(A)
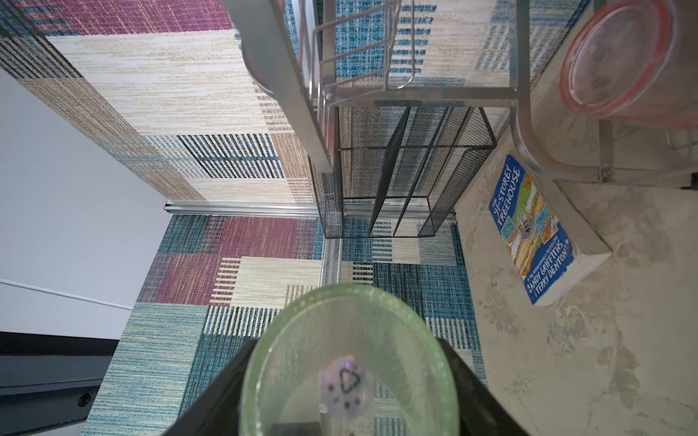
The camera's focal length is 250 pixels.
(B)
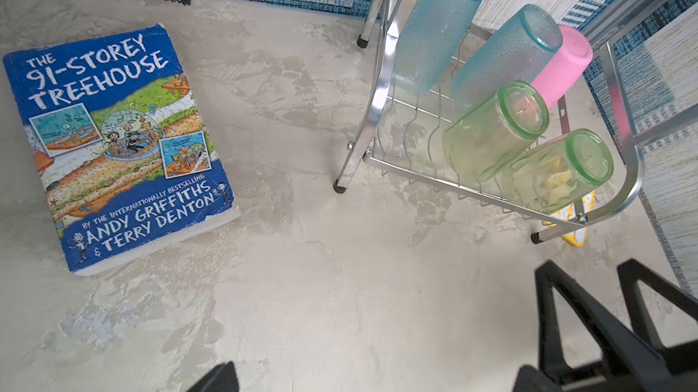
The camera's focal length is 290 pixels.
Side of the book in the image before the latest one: right.
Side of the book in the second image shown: left.
